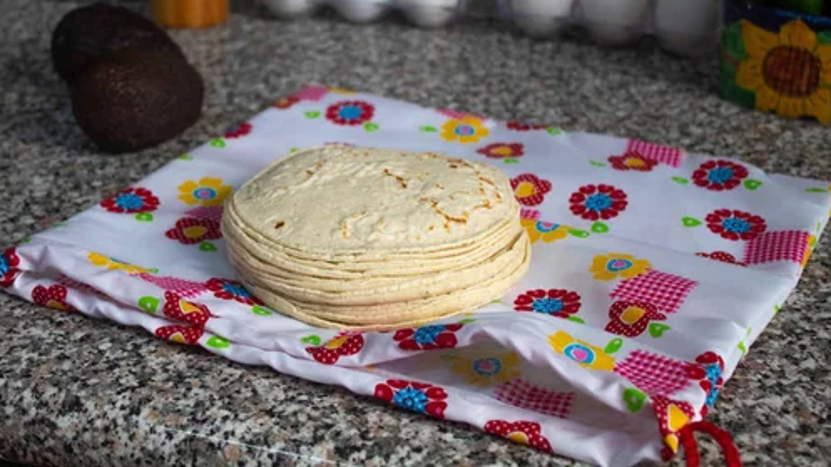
Range to the top tortilla?
Answer:
872 millimeters.
In the actual world, point 363,134 is how far from the top tortilla at pixel 373,203?
Answer:
164 millimeters.
What depth does the camera see point 537,328 at?
Answer:
825 millimeters.
Along the viewing direction, how far away is point 800,342?
Answer:
858 millimeters.
What distance is the avocado at pixel 137,97 from the camera at?
Answer:
1018 millimeters.
How far does point 363,134 lie from the point of view of this shot?
Answer:
1033 millimeters.
Tell me how far it is between the avocado at pixel 137,97 and point 800,342.
Answer:
380 millimeters.
What's the depth to point 490,54?
Answer:
1185 millimeters.
